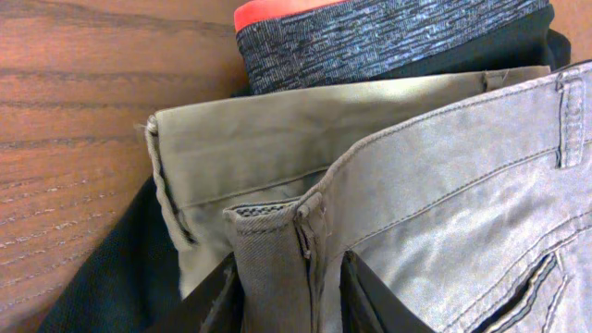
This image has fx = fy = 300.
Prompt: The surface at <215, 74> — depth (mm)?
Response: 145 millimeters

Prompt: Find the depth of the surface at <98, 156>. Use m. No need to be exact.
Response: 0.12 meters

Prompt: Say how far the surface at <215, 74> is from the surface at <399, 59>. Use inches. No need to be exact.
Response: 3 inches

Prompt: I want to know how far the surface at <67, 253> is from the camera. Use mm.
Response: 115 millimeters

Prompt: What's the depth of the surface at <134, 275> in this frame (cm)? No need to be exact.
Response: 11 centimeters

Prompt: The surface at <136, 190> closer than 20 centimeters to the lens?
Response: Yes

